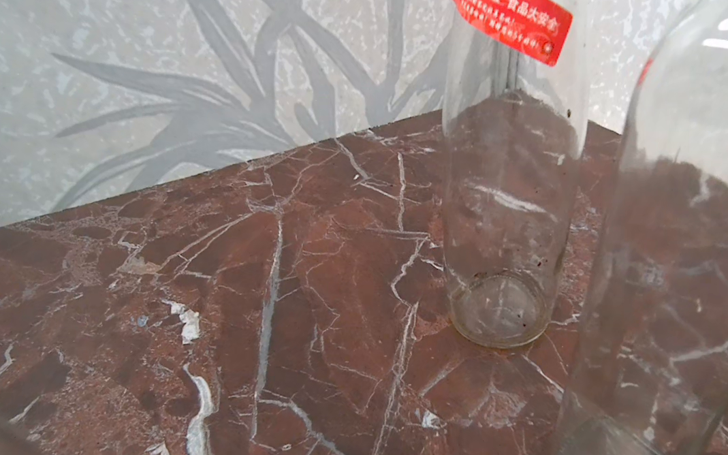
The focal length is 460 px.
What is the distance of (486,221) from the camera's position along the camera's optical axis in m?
0.239

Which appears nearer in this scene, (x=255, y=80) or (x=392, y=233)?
(x=392, y=233)

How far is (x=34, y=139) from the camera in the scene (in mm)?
524

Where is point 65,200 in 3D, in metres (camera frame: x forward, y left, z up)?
(0.556, 0.313, 0.022)

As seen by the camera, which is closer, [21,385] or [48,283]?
[21,385]

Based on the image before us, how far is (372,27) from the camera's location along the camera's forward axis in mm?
599

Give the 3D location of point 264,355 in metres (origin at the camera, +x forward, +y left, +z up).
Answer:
(0.306, 0.063, -0.079)

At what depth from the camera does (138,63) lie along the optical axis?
528 mm

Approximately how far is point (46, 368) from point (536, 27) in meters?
0.346

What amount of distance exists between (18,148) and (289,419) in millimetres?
426

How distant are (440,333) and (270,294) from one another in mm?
133

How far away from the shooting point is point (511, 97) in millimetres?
203

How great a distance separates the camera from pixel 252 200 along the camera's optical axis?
468 mm

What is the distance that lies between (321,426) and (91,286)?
0.235 metres

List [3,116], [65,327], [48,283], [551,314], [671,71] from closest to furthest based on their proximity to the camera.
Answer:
1. [671,71]
2. [551,314]
3. [65,327]
4. [48,283]
5. [3,116]

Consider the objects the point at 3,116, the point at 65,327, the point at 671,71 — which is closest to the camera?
the point at 671,71

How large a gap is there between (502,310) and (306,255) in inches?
7.08

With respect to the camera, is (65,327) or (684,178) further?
(65,327)

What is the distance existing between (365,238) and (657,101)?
0.295 meters

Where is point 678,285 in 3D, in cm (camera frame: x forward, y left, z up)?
(11.9, -9.1, -1.5)

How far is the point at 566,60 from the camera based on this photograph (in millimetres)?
192

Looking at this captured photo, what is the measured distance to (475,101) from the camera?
21.6cm

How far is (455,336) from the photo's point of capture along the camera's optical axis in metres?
0.294
